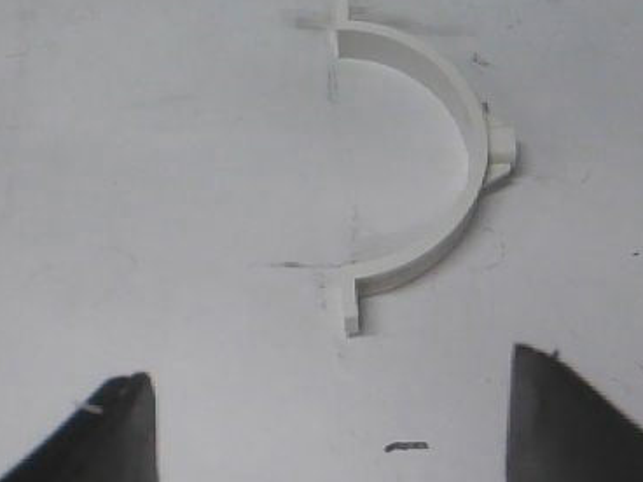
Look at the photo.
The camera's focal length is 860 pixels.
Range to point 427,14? Roughly 39.4 centimetres from the viewpoint.
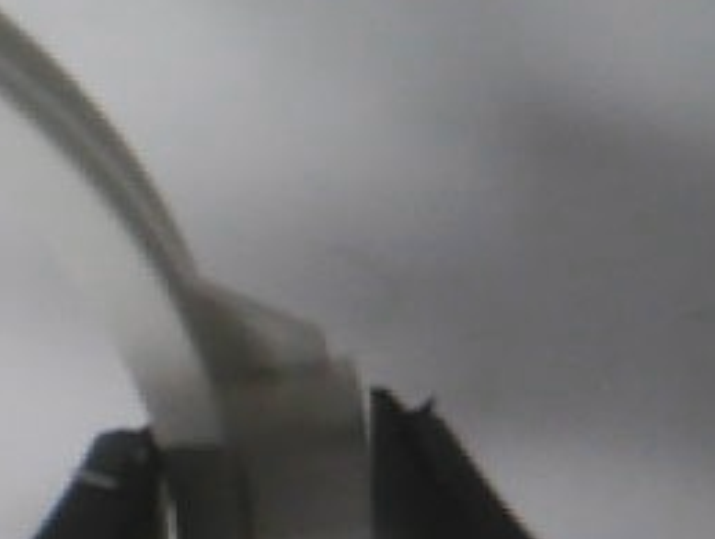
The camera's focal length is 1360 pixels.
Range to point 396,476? Roughly 10.4 centimetres from the viewpoint.
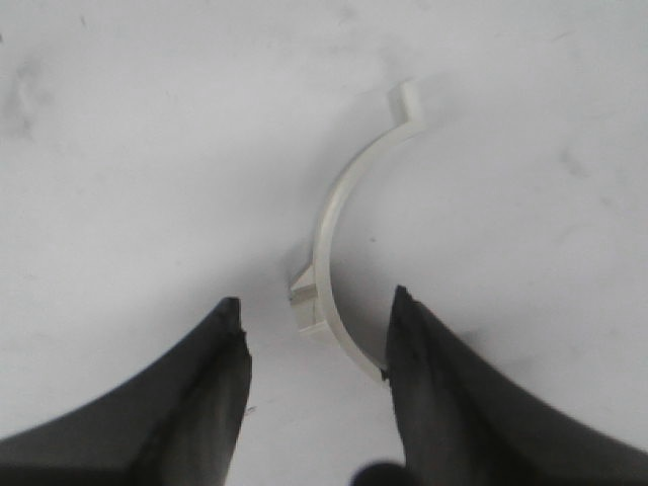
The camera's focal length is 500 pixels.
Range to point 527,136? Roughly 21.8 centimetres from the viewpoint.
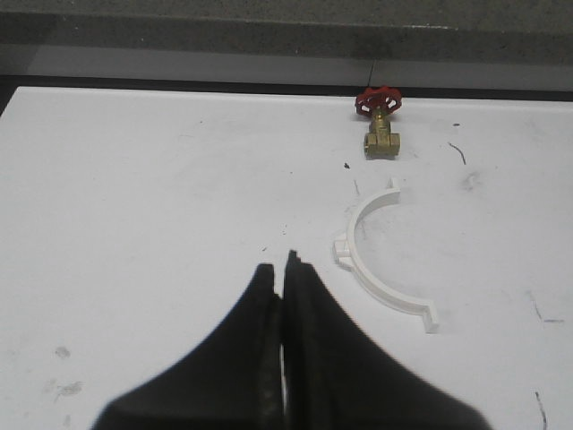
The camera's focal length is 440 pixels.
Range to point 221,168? Roughly 45.7 centimetres from the viewpoint.
